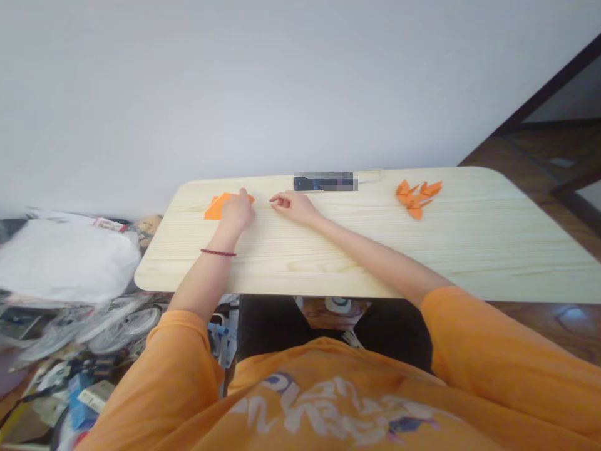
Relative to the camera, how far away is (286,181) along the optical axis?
517 mm

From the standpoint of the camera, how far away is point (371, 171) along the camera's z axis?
536mm

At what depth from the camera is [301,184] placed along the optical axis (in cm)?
50.6

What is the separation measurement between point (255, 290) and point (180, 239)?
229mm

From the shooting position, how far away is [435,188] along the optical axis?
1.583ft

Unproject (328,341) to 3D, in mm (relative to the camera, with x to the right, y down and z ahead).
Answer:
(55, 313, 414)

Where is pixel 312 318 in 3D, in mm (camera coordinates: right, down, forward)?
(45, 539, 885)

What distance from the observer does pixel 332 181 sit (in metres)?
0.48

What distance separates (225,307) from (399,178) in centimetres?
92.7

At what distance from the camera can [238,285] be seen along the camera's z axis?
332 mm

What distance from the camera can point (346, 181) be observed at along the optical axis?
18.93 inches

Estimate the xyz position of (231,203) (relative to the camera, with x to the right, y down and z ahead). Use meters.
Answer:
(-0.136, -0.059, 0.378)

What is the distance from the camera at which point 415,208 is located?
455 mm

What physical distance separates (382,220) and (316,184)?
0.18 m

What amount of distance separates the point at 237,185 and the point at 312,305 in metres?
0.80

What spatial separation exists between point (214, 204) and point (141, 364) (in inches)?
15.64

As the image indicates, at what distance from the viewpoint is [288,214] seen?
0.42 metres
